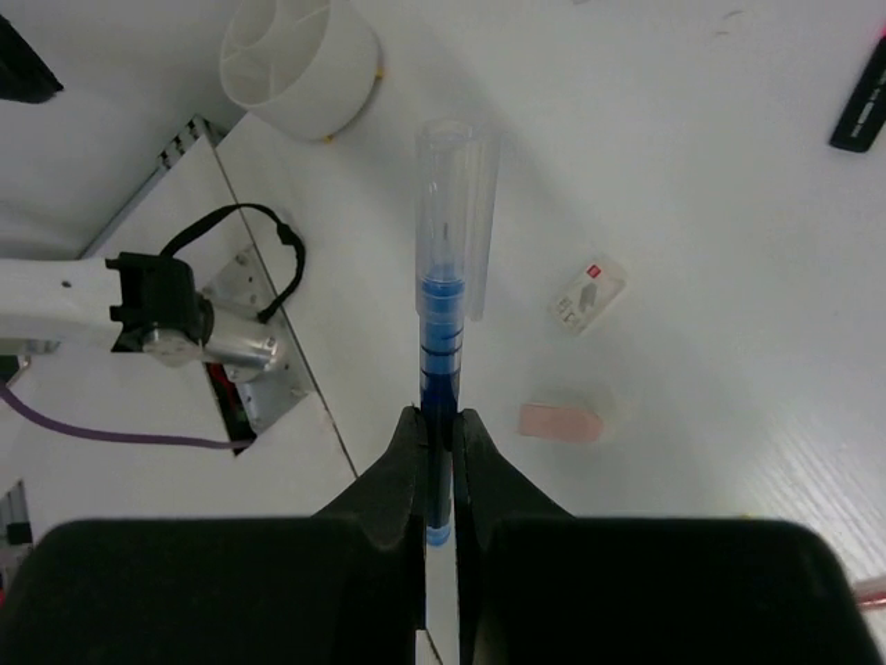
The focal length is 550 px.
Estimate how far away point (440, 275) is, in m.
0.111
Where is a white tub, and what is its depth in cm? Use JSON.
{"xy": [302, 63], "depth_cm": 52.5}
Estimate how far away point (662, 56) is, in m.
0.436
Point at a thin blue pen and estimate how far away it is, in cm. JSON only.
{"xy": [443, 319], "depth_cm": 11.6}
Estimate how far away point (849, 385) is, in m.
0.343
